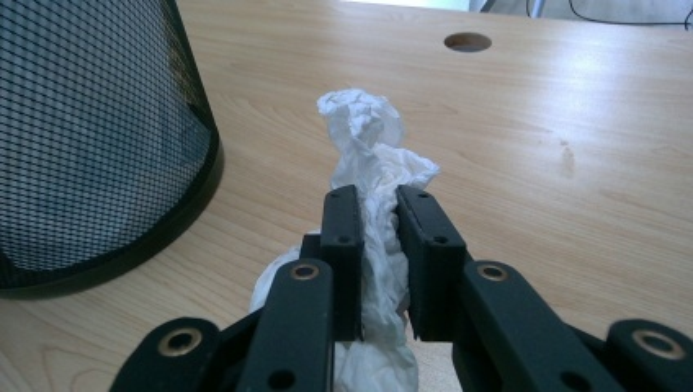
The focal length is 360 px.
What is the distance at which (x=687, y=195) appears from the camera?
0.708ft

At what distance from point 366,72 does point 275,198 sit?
18.2 centimetres

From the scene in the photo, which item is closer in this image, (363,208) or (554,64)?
(363,208)

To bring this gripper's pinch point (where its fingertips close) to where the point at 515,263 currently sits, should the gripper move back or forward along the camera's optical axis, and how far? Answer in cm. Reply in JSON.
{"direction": "forward", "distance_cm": 8.2}

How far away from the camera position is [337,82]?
1.143 ft

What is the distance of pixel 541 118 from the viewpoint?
280 mm

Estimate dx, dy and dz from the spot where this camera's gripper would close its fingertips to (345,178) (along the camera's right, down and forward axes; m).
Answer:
(-0.009, -0.013, 0.018)

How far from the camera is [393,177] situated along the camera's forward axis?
12.4cm

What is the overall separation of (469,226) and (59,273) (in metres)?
0.246

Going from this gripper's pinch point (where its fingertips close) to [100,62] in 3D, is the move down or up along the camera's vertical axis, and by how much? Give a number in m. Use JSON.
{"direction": "up", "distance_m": 0.071}

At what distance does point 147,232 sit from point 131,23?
0.392 ft

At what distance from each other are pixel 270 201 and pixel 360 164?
0.438 ft

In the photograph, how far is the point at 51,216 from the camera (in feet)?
0.615

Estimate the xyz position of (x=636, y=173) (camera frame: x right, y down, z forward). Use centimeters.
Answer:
(19.1, -1.4, 23.1)

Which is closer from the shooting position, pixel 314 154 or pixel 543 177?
pixel 543 177

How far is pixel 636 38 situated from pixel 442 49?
0.191m

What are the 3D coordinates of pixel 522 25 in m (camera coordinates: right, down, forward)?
(0.200, -0.194, 0.401)

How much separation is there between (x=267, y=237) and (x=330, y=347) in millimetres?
176

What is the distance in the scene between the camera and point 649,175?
0.229m

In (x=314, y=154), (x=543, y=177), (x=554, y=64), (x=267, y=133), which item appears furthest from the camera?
(x=554, y=64)

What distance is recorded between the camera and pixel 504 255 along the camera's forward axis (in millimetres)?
198

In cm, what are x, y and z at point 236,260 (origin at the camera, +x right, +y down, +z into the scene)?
(-6.6, 3.9, 21.3)

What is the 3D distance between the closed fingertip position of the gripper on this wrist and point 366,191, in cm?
0.9

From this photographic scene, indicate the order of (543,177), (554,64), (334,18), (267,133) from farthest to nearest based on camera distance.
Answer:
(334,18), (554,64), (267,133), (543,177)

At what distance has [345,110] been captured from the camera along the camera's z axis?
14.4 centimetres

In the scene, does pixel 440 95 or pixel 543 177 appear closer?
pixel 543 177

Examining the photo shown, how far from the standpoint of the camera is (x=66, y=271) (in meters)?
0.208
